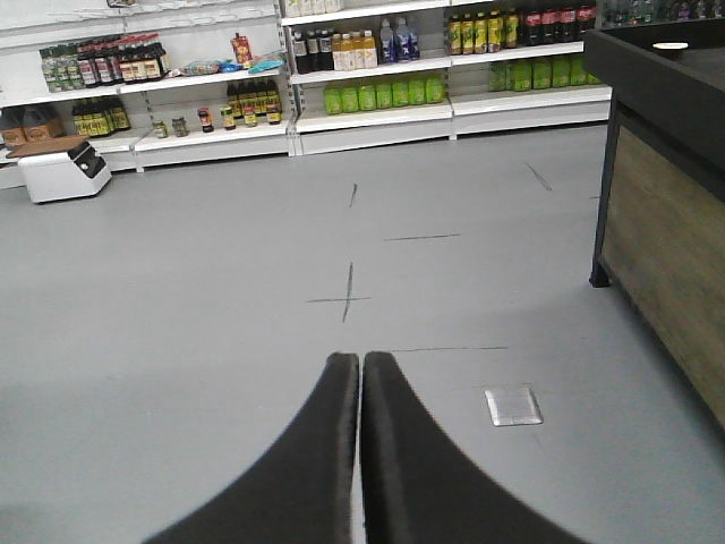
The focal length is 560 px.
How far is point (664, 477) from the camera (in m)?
1.17
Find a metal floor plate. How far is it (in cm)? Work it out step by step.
Position in the image: (512, 404)
Opposite edges: (489, 409), (537, 404)
Size in the image = √((537 - 489)² + (409 - 404)²) = 48 px
Actual size ≈ 11.8 cm
Distance = focal length × actual size / size in the image = 560 × 11.8 / 48 = 137.7 cm
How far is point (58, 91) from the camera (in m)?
3.38
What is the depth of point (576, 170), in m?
2.64
